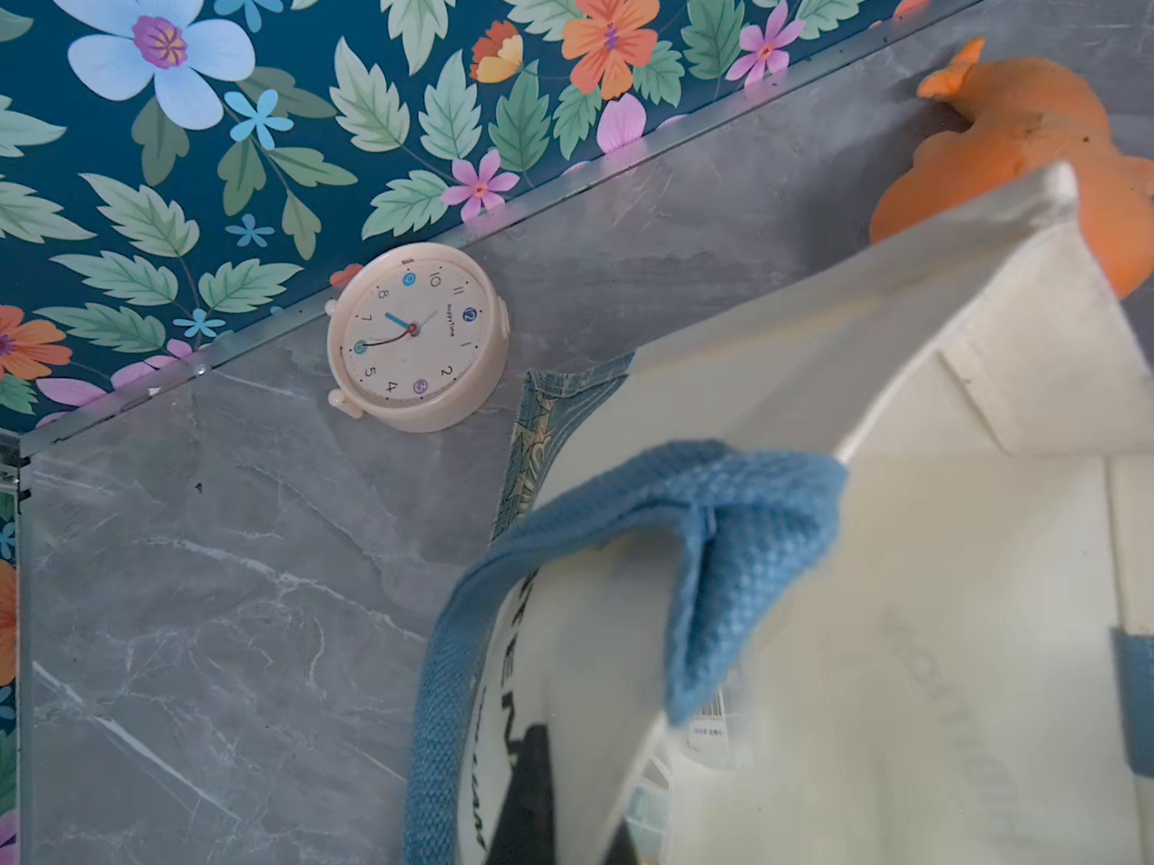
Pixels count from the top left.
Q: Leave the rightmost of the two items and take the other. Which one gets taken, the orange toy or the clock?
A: the clock
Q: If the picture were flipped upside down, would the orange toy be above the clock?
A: no
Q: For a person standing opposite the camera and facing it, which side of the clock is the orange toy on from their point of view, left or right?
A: left
